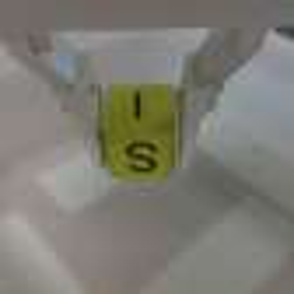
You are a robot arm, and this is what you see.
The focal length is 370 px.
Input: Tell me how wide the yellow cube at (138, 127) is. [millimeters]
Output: roughly 30 millimeters
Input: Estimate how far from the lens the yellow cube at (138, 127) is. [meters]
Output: Its depth is about 0.164 meters.
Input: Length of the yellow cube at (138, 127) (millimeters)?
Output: Roughly 45 millimeters at its longest.
